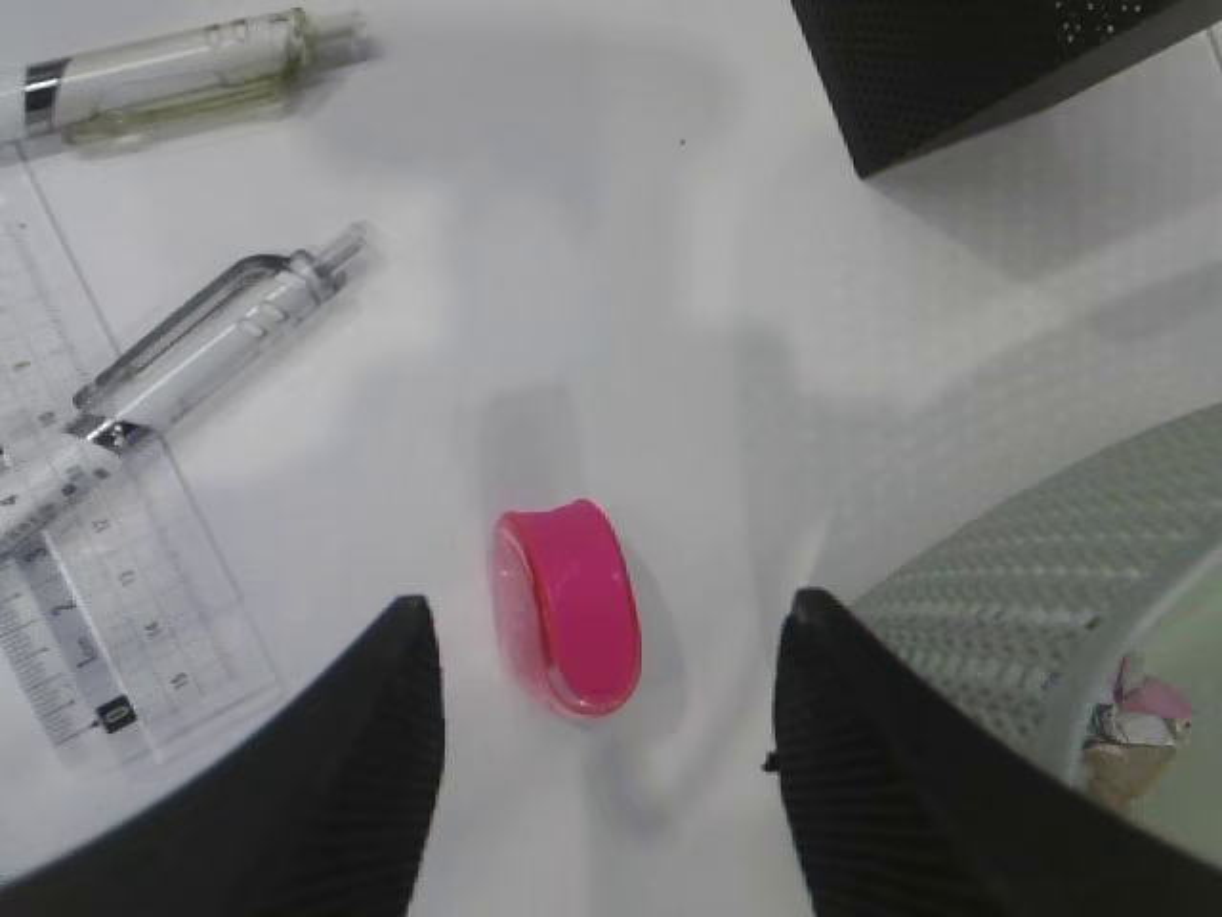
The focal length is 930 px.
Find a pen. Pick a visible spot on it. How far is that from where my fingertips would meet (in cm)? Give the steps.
Where the fingertips would meet: at (605, 619), depth ≈ 12.1 cm
Pen: at (249, 310), depth ≈ 17.6 cm
Forward = object depth − fingertip depth = 17.6 − 12.1 = 5.5 cm
Right of the fingertips ≈ -6.7 cm
Down from the fingertips ≈ -4.6 cm
Distance = √(forward² + right² + down²) = √(5.5² + (-6.7)² + (-4.6)²) = 9.8 cm
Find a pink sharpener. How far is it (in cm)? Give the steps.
Location: (562, 587)
Edges: (548, 510), (583, 715)
Apparent size = √((583 − 548)² + (715 − 510)²) = 208 px
Actual size ≈ 3.8 cm
Depth = focal length × actual size ÷ apparent size = 930 × 3.8 ÷ 208 = 17.0 cm
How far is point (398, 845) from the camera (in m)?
0.10
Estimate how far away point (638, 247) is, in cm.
21.4
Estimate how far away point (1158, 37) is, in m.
0.20
